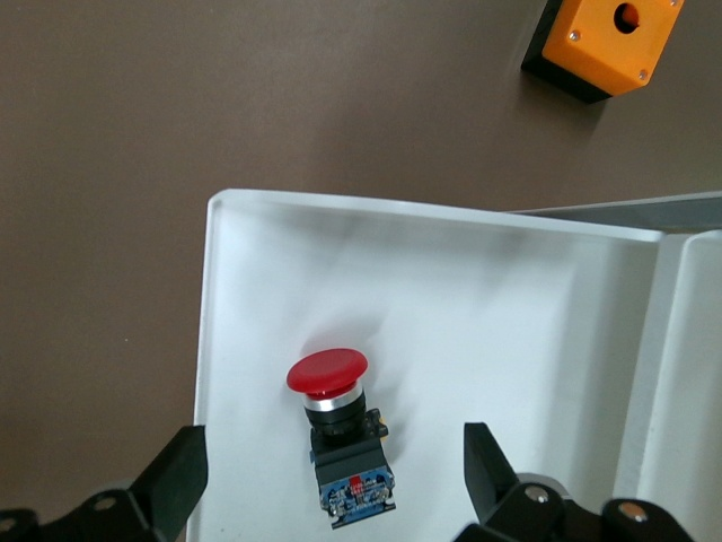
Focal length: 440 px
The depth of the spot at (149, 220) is 341 mm.
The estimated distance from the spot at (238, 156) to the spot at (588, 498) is 334 mm.
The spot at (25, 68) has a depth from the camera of 312 mm.
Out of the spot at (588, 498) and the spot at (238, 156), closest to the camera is the spot at (588, 498).
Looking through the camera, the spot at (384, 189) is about 370 mm away.
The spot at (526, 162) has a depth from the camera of 389 mm.
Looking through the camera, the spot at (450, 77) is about 367 mm away.
